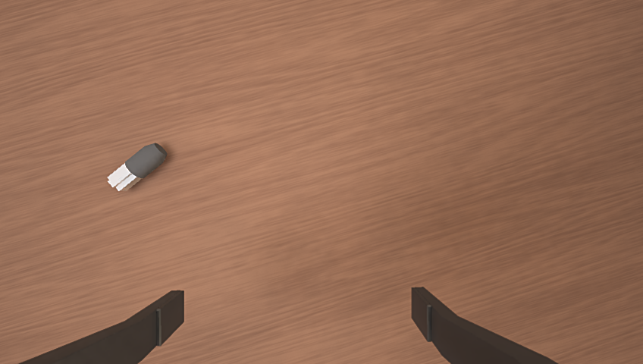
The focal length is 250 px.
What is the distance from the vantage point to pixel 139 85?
172 millimetres

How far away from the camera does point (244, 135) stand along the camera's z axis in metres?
0.174

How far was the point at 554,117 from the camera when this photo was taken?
180 millimetres

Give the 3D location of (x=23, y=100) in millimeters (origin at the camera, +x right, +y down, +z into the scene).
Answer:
(-201, -56, 170)

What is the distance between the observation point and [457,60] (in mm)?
178

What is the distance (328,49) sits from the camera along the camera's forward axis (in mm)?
175

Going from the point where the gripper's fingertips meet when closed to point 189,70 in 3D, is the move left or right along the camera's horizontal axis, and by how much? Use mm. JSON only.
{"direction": "left", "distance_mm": 80}

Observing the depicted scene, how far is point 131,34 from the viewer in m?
0.171

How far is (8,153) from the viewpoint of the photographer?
16.9 cm

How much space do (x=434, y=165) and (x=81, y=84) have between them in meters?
0.249

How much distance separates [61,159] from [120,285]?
95mm

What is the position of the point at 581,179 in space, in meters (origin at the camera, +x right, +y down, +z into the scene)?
(0.187, -0.002, 0.181)

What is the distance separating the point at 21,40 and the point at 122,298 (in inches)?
7.36

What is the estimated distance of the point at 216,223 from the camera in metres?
0.173

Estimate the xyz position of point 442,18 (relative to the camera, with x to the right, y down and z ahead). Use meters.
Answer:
(0.085, -0.115, 0.177)

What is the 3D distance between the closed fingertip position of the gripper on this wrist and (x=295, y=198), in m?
0.075

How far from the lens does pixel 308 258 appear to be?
0.575 feet

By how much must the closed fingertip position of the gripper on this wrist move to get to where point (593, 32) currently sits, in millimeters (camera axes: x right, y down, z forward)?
(206, -162, 67)

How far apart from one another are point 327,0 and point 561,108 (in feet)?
0.598

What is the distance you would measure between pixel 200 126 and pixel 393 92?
136 millimetres

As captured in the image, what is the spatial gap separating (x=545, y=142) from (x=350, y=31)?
0.160m
